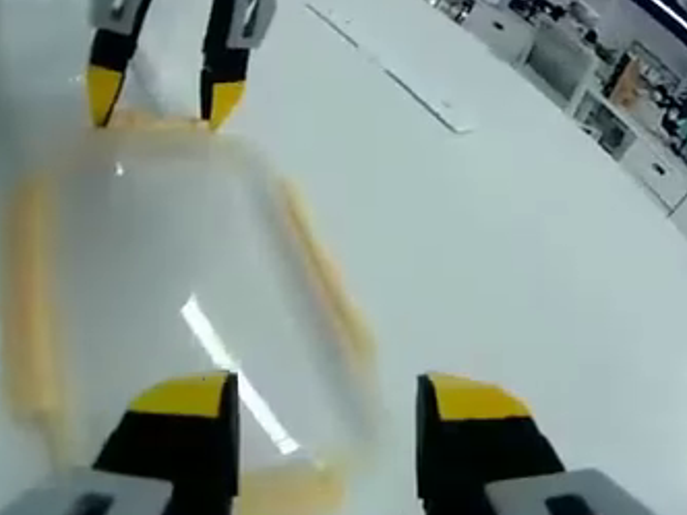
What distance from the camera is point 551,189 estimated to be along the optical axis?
1.637ft

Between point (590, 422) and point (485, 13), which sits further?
point (485, 13)

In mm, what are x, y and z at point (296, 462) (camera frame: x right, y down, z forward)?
(-18, 85, 165)

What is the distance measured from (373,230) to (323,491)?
17.0cm

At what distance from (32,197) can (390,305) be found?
7.93 inches

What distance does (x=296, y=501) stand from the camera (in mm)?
154

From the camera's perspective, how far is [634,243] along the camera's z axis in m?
0.549

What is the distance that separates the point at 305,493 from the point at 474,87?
0.640 m

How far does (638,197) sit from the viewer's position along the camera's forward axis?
0.753m

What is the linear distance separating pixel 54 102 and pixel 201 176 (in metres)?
0.112

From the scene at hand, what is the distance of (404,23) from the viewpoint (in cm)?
72.2

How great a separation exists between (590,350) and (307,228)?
25.4 cm

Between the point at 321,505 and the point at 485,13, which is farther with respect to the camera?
the point at 485,13

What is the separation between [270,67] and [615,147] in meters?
2.354

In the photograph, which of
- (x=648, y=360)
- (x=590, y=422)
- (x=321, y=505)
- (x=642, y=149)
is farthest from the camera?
(x=642, y=149)

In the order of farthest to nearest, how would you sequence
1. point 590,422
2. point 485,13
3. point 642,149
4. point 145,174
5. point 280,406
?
point 485,13 > point 642,149 > point 590,422 > point 145,174 > point 280,406

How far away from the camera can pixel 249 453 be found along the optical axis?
0.159 metres

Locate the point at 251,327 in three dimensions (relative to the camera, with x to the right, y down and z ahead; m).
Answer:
(-0.042, 0.033, 0.197)

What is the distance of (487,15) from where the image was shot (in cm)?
211.0

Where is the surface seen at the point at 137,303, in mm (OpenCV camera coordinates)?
(-89, 22, 175)

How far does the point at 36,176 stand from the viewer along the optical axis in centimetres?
18.1

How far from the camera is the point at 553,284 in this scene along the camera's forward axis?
353 millimetres

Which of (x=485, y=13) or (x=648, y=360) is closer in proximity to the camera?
(x=648, y=360)
